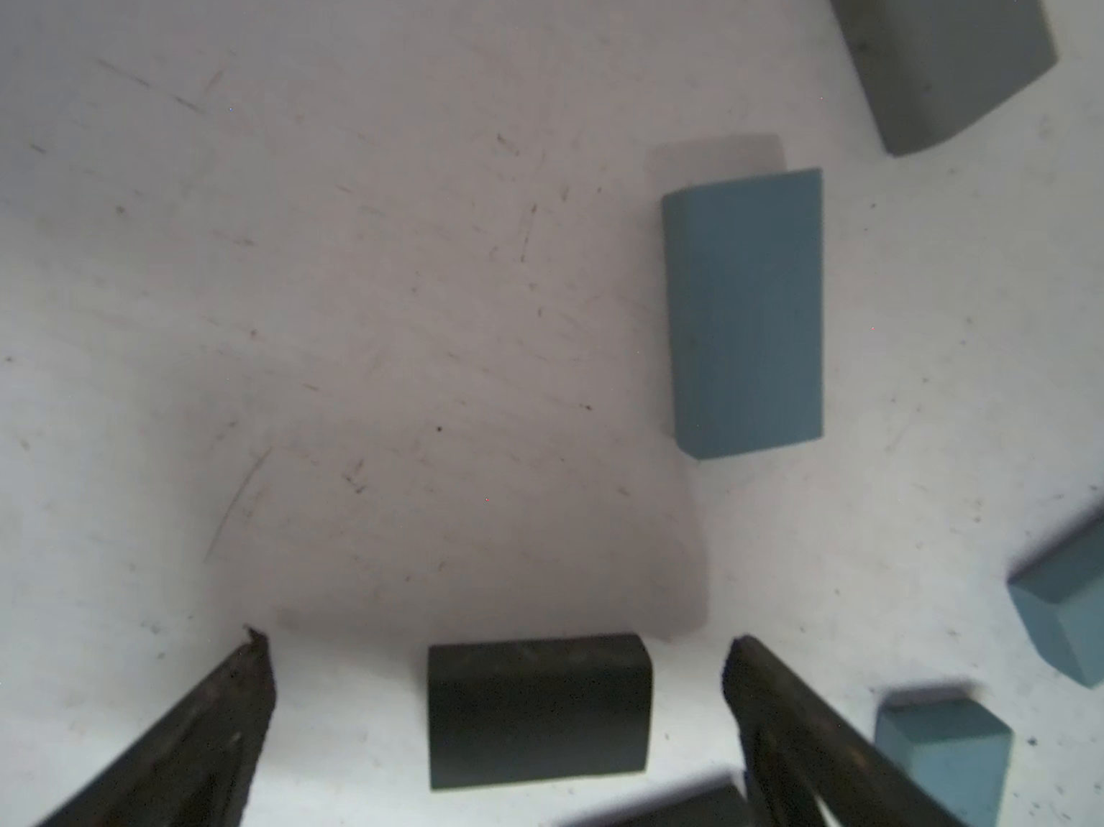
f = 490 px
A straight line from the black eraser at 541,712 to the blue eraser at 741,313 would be 7.9 centimeters long.
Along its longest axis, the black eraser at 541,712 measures 4.4 centimeters.
